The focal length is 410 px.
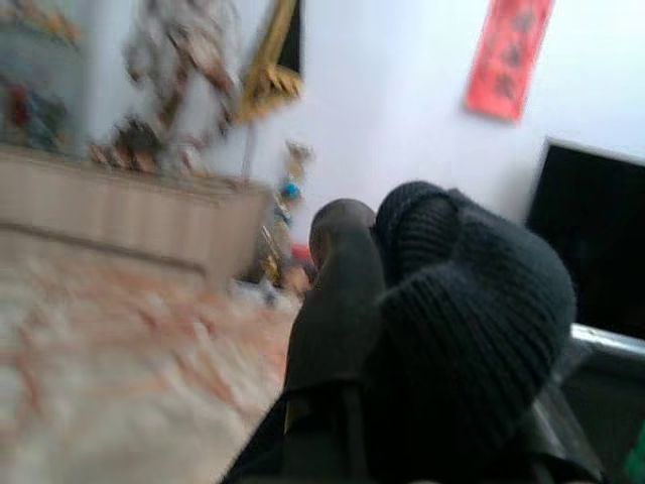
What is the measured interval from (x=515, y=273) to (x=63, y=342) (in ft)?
1.75

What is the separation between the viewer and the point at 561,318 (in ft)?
0.22

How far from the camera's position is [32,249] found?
3.024ft

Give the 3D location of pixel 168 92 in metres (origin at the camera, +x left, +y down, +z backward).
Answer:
(0.439, -0.418, -1.148)

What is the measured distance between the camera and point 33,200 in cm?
90.3

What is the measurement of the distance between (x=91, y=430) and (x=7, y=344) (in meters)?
0.18

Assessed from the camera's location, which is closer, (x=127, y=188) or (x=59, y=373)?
(x=59, y=373)

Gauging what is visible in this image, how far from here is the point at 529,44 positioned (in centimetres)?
130.4

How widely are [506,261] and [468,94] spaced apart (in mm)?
1439

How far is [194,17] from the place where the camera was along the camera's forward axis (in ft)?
3.69

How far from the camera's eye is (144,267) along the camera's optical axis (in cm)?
91.5

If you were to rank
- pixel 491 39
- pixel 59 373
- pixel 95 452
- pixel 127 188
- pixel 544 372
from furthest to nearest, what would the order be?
pixel 491 39 → pixel 127 188 → pixel 59 373 → pixel 95 452 → pixel 544 372

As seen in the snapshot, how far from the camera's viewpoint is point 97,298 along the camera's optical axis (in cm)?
60.6

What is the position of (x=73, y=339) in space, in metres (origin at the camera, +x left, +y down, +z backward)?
(0.298, 0.118, -0.482)

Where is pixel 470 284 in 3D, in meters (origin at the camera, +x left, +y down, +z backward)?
(-0.026, 0.008, -0.073)

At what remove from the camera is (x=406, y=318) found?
0.07 metres

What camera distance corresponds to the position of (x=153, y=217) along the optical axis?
2.939ft

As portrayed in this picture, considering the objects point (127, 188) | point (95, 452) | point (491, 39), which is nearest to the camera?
point (95, 452)

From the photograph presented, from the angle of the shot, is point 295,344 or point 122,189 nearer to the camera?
point 295,344

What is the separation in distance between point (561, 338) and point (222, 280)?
3.330 ft

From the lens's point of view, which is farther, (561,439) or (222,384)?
(222,384)

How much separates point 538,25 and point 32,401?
1.56 metres

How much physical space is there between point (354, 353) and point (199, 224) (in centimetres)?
86.7
